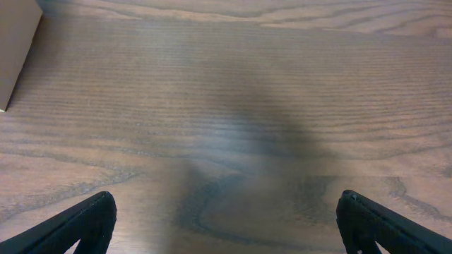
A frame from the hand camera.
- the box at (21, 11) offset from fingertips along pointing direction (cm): 17
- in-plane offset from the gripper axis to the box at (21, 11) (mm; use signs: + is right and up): (-197, 81)
